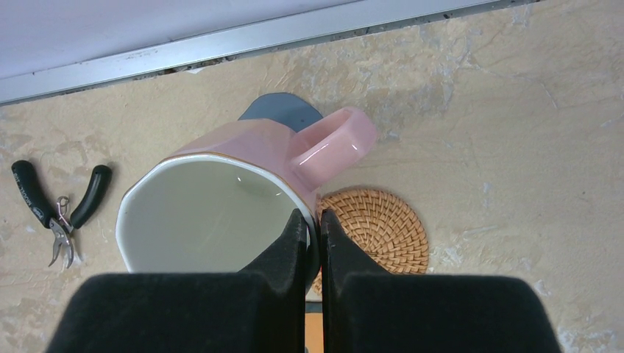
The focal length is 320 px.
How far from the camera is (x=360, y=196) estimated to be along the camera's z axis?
0.805 feet

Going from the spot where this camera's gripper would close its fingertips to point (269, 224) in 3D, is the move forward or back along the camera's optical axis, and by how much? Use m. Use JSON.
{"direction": "forward", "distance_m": 0.025}

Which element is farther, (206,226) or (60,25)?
(60,25)

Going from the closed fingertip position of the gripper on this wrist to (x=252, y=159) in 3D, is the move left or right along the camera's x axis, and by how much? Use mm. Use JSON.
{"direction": "left", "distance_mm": 23}

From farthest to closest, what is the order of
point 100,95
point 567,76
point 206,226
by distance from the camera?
point 100,95, point 567,76, point 206,226

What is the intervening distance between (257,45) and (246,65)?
0.019m

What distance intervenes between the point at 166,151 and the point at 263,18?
5.25 inches

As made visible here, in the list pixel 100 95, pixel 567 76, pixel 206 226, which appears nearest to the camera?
pixel 206 226

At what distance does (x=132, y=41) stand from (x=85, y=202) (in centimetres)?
13.7

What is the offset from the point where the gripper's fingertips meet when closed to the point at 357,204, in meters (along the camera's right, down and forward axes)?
(0.032, 0.002, 0.096)

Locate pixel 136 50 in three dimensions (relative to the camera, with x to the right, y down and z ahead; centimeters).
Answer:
(-15.0, -10.9, 26.2)

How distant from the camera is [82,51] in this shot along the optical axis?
0.846 feet

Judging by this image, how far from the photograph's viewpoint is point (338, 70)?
245mm

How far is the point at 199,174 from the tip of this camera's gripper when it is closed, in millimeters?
58

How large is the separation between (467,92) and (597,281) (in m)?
0.172

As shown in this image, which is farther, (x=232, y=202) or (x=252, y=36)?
(x=252, y=36)

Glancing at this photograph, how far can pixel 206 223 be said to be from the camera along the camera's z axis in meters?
0.162

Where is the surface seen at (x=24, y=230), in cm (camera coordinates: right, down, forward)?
(-25.8, 4.3, 27.8)

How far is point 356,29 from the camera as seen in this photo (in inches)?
9.71

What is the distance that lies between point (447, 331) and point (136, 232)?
134 mm

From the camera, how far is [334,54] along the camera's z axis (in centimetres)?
24.4

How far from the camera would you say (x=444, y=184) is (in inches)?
9.55

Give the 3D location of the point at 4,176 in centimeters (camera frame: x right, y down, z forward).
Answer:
(-27.4, -0.4, 27.7)

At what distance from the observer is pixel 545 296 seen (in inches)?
9.49

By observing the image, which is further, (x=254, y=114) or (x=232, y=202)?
(x=254, y=114)

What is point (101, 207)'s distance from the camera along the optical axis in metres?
0.270

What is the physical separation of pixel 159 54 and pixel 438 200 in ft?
0.831
